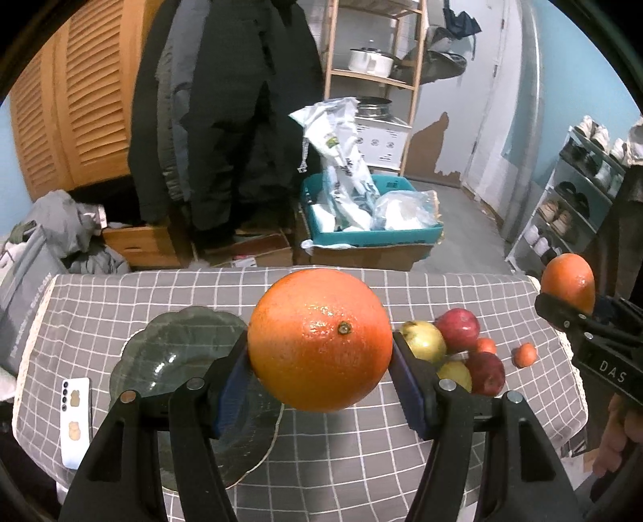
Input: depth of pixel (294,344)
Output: 84 mm.
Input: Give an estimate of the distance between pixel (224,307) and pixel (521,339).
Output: 562 mm.
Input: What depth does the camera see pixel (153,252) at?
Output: 748 mm.
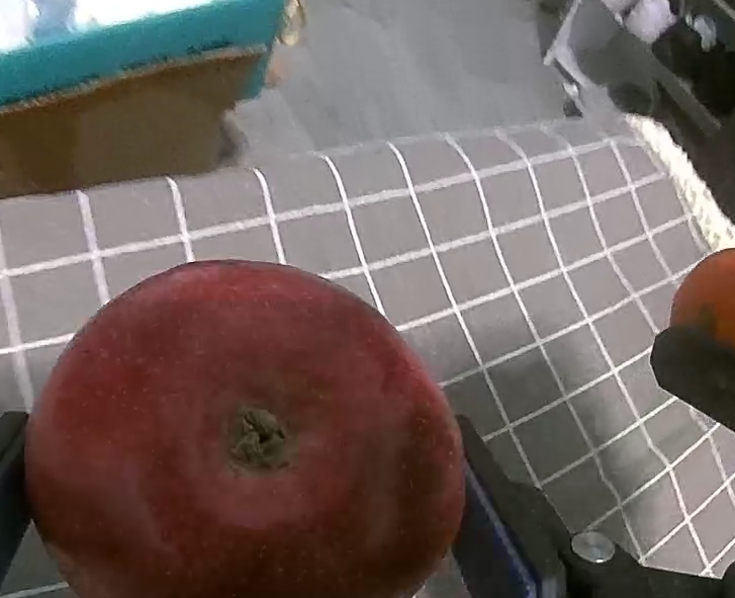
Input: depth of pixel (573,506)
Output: 281 mm.
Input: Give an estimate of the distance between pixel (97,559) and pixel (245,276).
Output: 46 mm.
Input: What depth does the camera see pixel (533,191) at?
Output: 348 mm.
